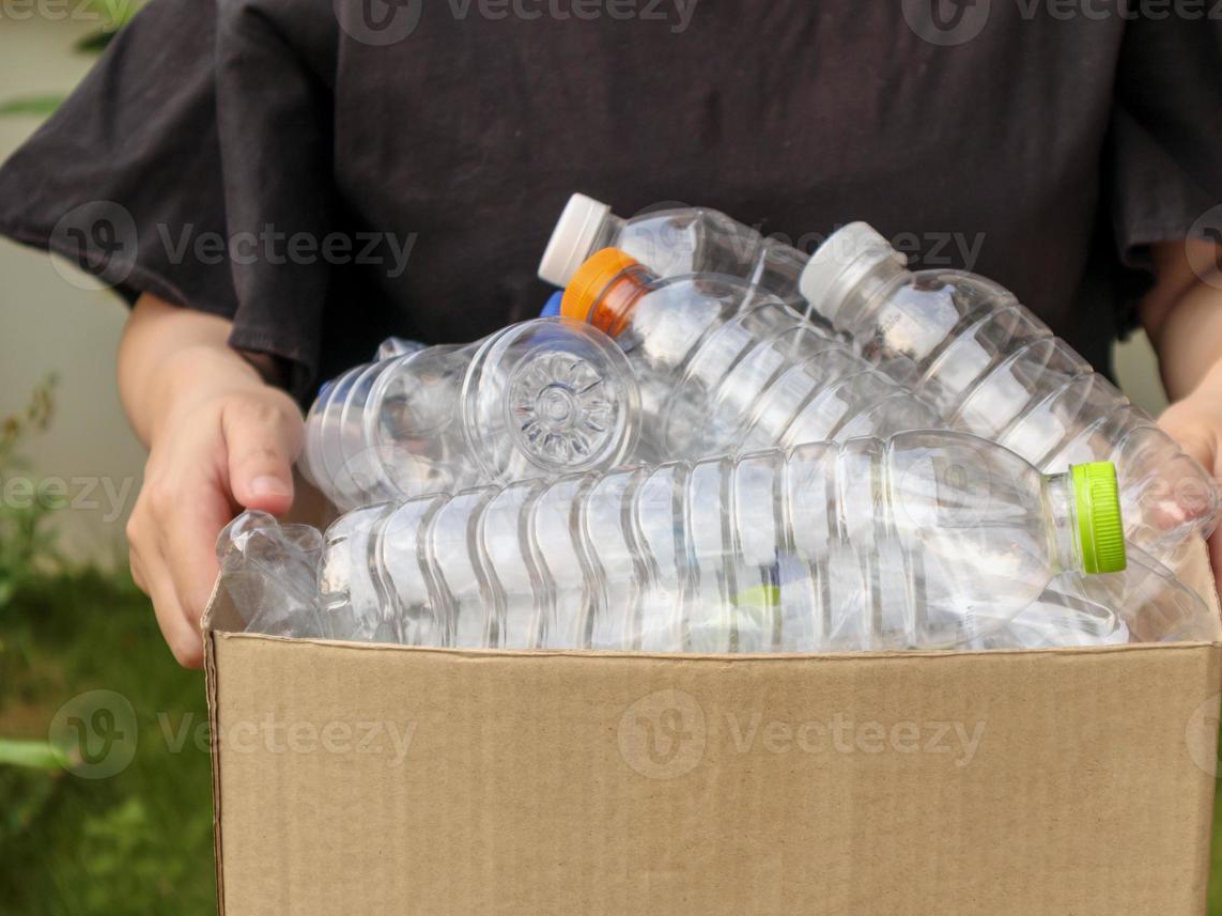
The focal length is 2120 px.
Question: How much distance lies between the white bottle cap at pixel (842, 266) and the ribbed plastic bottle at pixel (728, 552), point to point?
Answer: About 0.127 meters

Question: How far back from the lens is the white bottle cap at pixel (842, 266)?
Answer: About 0.661 meters

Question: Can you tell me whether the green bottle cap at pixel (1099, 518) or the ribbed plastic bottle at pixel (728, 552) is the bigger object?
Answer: The ribbed plastic bottle

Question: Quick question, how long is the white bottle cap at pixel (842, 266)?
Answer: About 0.031 meters

